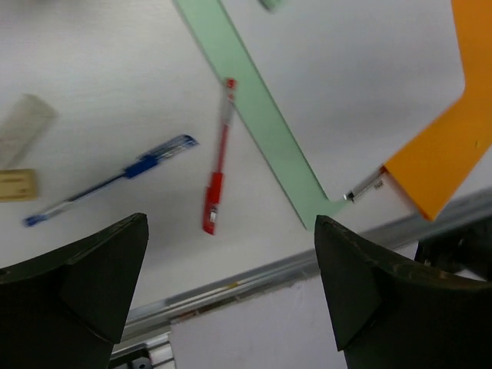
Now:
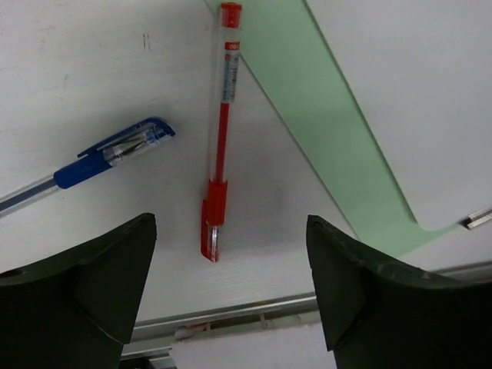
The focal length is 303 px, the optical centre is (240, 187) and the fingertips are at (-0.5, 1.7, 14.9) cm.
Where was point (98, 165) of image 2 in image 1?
[150, 162]
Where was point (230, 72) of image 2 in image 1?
[229, 109]
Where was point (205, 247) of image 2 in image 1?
[207, 225]
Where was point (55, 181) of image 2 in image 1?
[126, 174]
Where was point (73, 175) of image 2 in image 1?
[136, 170]
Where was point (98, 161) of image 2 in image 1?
[151, 160]
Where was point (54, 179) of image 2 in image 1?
[125, 173]
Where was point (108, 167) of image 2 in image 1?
[156, 163]
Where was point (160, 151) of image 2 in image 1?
[186, 154]
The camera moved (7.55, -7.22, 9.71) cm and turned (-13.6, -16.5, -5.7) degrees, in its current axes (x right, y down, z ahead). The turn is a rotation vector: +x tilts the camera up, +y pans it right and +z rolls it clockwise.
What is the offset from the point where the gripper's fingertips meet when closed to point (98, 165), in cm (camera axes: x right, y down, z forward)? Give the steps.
In image 1: (150, 162)
Lens distortion: small
Corrected for the turn = (150, 162) rotated by (13.6, 16.5, 5.7) degrees = (244, 84)
Disparity in x = 244 - 98 = 146 px
Pixels from centre = 244 - 240 = 4 px
Depth = (focal length * move right - pixels from centre * move ahead) / disparity = (303 * 7.55 - 4 * 9.71) / 146 = (2287.65 - 38.84) / 146 = 2248.81 / 146 = 15.4 cm
Right of the camera = (x - centre x) * depth / focal length = (98 - 240) * 15.4 / 303 = -7.2 cm
Down from the camera = (y - centre y) * depth / focal length = (165 - 187) * 15.4 / 303 = -1.1 cm
Offset = (right, down, depth) - fingertips = (-7.2, -1.1, 15.4) - (-0.5, 1.7, 14.9) = (-6.7, -2.8, 0.5) cm
Between the fingers? no
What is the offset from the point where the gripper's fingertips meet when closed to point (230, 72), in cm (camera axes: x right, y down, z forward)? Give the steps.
In image 1: (229, 109)
Lens distortion: small
Corrected for the turn = (229, 109) rotated by (13.6, 16.5, 5.7) degrees = (335, 24)
Disparity in x = 335 - 230 = 105 px
Pixels from centre = 335 - 240 = 95 px
Depth = (focal length * move right - pixels from centre * move ahead) / disparity = (303 * 7.55 - 95 * 9.71) / 105 = (2287.65 - 922.45) / 105 = 1365.2 / 105 = 13.0 cm
Right of the camera = (x - centre x) * depth / focal length = (230 - 240) * 13.0 / 303 = -0.4 cm
Down from the camera = (y - centre y) * depth / focal length = (72 - 187) * 13.0 / 303 = -4.9 cm
Offset = (right, down, depth) - fingertips = (-0.4, -4.9, 13.0) - (-0.5, 1.7, 14.9) = (0.1, -6.6, -1.9) cm
Between the fingers? no
